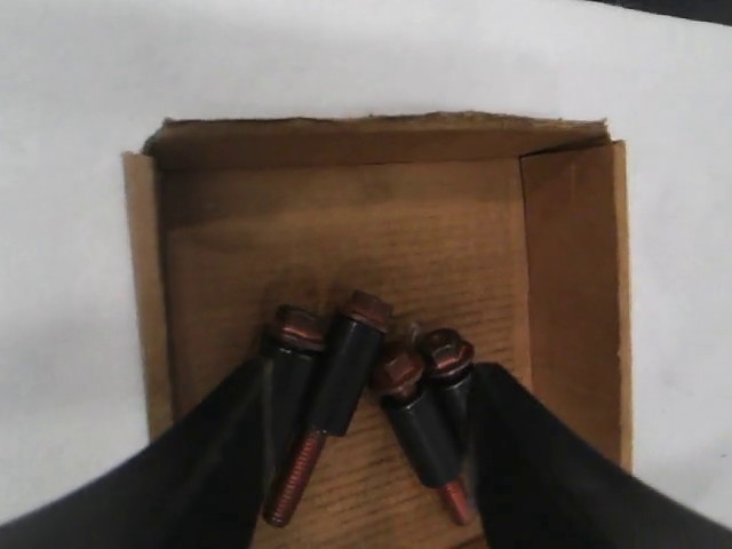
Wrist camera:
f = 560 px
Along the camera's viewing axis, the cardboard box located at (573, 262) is 21.1 centimetres out.
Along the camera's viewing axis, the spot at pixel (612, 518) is 6.4 centimetres out.
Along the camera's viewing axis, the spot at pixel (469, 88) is 21.3 centimetres out.
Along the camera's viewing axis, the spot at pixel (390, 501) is 20.5 centimetres out.
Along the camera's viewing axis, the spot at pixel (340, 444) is 19.5 centimetres out.
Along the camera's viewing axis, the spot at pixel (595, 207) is 20.0 centimetres out.
